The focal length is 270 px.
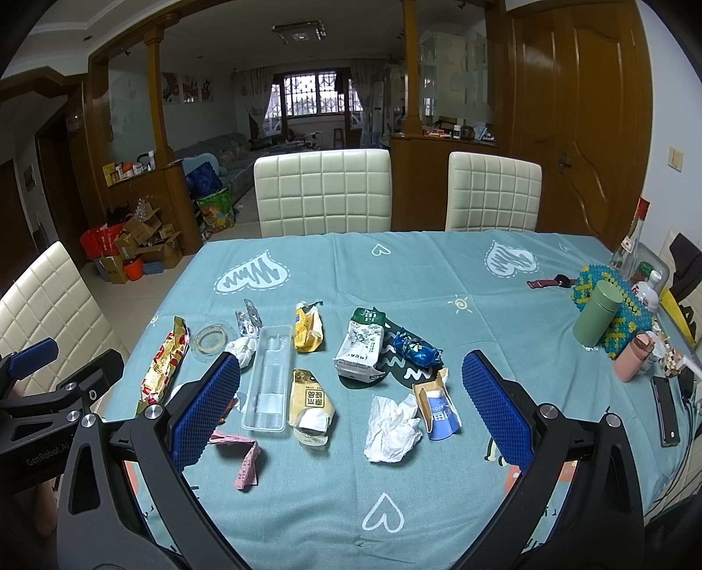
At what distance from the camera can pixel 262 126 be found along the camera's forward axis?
5030mm

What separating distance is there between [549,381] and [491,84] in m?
2.410

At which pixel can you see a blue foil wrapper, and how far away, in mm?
(417,351), 352 mm

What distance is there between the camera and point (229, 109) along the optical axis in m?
4.391

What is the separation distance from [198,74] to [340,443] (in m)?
5.165

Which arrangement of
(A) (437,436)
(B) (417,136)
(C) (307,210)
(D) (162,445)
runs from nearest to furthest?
(D) (162,445) < (A) (437,436) < (C) (307,210) < (B) (417,136)

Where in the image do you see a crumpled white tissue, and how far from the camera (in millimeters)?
(393, 428), 270 millimeters

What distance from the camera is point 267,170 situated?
27.73 inches

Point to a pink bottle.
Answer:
(634, 358)

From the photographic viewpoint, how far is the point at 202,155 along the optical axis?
7.766 ft

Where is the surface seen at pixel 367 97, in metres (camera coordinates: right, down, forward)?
(0.353, -3.891, 4.756)

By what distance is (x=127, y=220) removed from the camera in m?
1.761

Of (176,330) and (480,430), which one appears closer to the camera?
(480,430)

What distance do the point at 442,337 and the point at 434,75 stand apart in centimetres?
234.4

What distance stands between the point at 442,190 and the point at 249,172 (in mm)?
2904

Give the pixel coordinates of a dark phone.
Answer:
[667,410]

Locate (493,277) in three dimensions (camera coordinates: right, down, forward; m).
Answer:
(0.309, -0.008, 0.529)

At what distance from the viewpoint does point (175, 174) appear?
1800 mm

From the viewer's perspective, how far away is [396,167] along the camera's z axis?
190.6cm

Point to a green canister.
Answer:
(599, 314)

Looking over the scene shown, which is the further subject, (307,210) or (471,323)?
(307,210)

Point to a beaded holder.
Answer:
(627, 322)

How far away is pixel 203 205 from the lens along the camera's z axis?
7.759 feet
